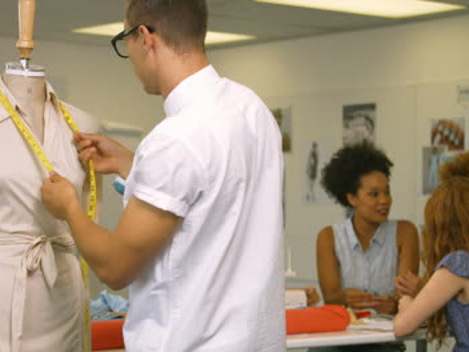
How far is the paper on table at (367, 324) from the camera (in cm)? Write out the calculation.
Opposite edges: (348, 326), (393, 327)
Actual size ≈ 16.5 cm
Apparent size = √((393 − 348)² + (327 − 326)²) = 45 px
Focal length ≈ 970 px
Depth = focal length × actual size ÷ apparent size = 970 × 16.5 ÷ 45 = 355.7 cm
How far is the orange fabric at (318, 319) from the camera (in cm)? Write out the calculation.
Opposite edges: (285, 322), (350, 317)
Actual size ≈ 23.1 cm
Apparent size = √((350 − 285)² + (322 − 317)²) = 65 px
Depth = focal length × actual size ÷ apparent size = 970 × 23.1 ÷ 65 = 344.7 cm
